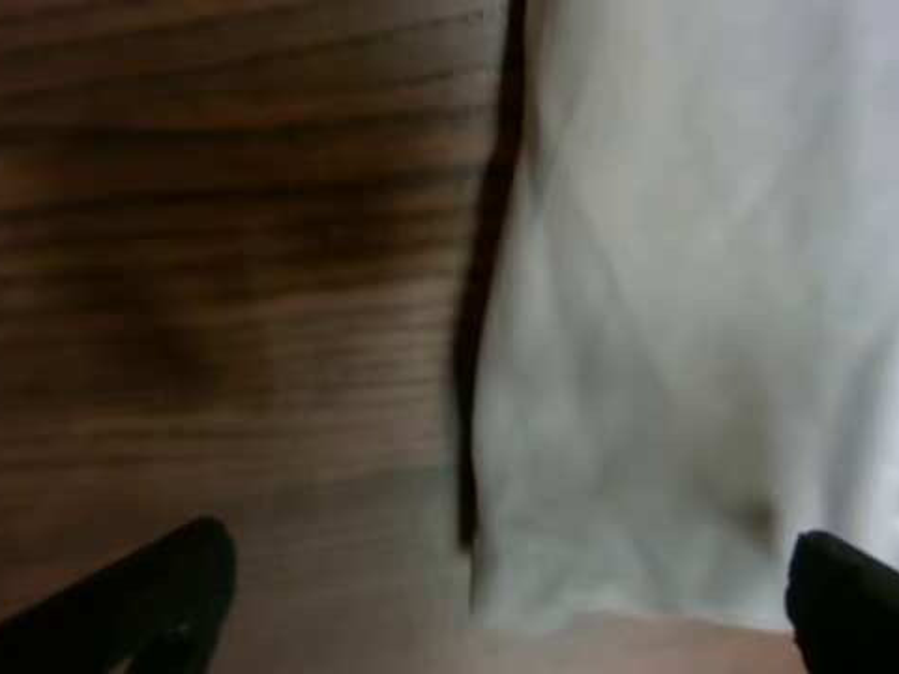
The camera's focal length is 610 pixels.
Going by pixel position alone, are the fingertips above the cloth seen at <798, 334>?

No

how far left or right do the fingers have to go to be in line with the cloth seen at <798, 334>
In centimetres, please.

Right by 6.0 cm

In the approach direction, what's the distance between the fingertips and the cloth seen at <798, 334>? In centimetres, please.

4.5 cm

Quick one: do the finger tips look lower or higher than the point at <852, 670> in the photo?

Higher

